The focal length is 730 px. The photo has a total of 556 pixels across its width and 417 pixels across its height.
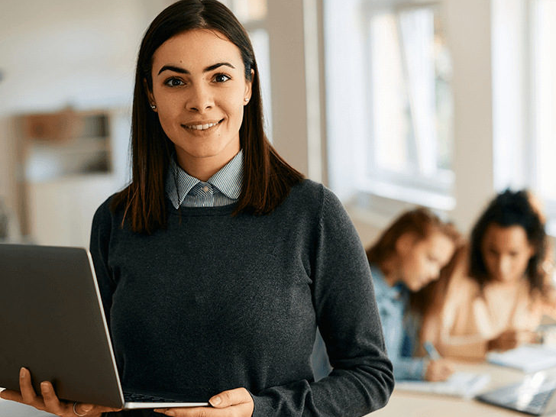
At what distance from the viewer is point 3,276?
1.00m

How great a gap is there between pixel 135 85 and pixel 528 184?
3131mm

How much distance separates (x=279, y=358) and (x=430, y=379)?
1304 mm

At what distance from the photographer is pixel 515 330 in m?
2.66

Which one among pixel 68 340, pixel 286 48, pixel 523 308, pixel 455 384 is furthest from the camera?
pixel 286 48

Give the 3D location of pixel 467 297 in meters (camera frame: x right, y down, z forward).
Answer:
(0.71, 0.34, 2.81)

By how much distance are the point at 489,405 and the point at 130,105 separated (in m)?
1.40

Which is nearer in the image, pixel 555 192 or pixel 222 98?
pixel 222 98

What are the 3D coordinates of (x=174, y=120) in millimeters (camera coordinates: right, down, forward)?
(-148, -126, 1046)

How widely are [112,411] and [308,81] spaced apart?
9.70 feet

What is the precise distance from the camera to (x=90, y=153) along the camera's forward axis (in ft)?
23.0

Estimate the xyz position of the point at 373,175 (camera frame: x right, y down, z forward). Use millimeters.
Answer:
(650, -228, 5075)

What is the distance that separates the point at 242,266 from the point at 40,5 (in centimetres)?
644

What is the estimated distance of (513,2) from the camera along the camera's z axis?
146 inches

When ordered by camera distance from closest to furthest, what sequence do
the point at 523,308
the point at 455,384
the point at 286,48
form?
1. the point at 455,384
2. the point at 523,308
3. the point at 286,48

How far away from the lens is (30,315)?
99cm

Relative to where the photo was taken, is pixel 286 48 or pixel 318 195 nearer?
pixel 318 195

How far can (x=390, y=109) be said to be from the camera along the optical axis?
5.11 metres

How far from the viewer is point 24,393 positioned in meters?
1.00

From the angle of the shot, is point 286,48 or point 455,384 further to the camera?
point 286,48

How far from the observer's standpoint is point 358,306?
1.06 m

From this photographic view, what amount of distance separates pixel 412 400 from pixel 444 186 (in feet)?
8.63

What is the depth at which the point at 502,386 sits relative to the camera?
223cm
